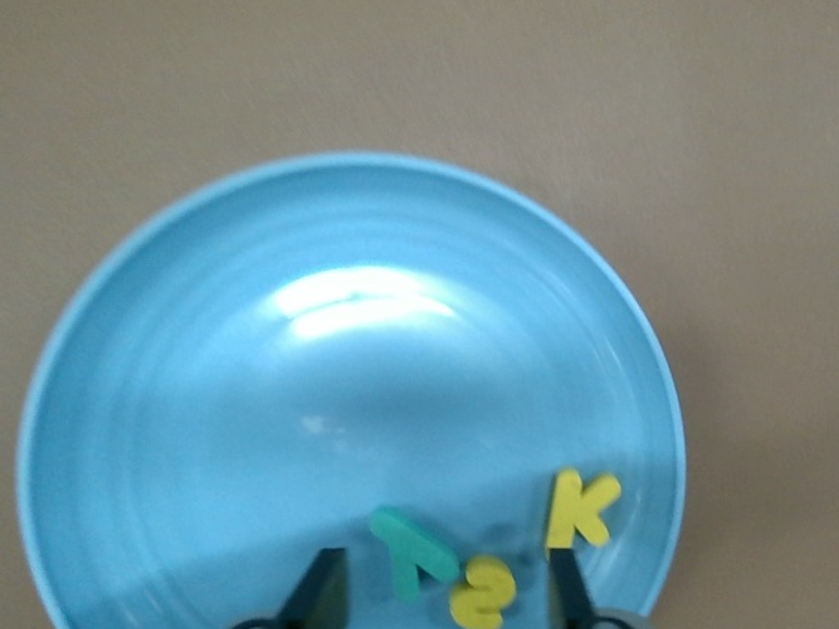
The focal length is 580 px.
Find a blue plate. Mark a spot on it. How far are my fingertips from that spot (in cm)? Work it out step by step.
Where the fingertips would meet: at (446, 576), depth: about 16.4 cm
Blue plate: at (224, 426), depth: about 18.7 cm
Ahead = object depth - fingertip depth = 18.7 - 16.4 = 2.3 cm
Right of the fingertips: about -7.3 cm
Down from the fingertips: about -4.0 cm
Total distance = sqrt(ahead^2 + right^2 + down^2) = sqrt(2.3^2 + (-7.3)^2 + (-4.0)^2) = 8.6 cm
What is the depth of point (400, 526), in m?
0.19
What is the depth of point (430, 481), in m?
0.20
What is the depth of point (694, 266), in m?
0.21
